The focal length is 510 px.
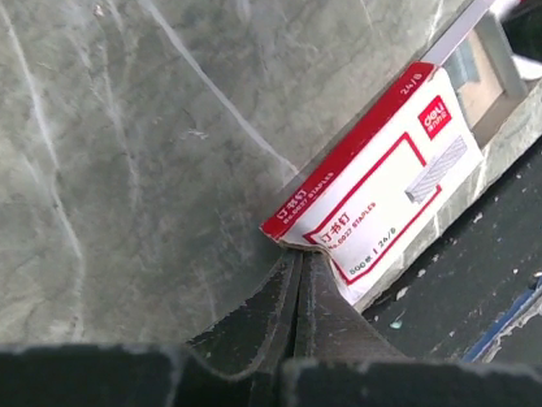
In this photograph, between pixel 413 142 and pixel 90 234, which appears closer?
pixel 90 234

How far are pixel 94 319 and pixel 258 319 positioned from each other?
56 mm

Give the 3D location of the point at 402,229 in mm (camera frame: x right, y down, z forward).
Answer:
(40, 8, 153)

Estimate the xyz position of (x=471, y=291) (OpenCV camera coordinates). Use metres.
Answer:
(0.081, 0.036, 0.199)

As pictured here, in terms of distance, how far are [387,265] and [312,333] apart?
0.08 m

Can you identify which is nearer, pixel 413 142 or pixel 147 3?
pixel 147 3

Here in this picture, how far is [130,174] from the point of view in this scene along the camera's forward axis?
12.2 centimetres

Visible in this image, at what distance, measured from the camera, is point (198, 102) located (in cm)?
12.3

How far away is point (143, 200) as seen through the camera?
125 mm

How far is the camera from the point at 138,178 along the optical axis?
123 mm

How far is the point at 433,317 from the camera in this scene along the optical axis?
0.19 meters

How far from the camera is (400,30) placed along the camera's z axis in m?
0.14

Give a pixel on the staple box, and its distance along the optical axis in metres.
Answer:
(393, 177), 0.145 metres

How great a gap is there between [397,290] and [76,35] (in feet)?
0.42

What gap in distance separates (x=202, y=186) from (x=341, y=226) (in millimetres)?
40

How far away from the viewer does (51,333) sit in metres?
0.13

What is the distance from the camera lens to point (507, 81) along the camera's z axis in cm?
16.8
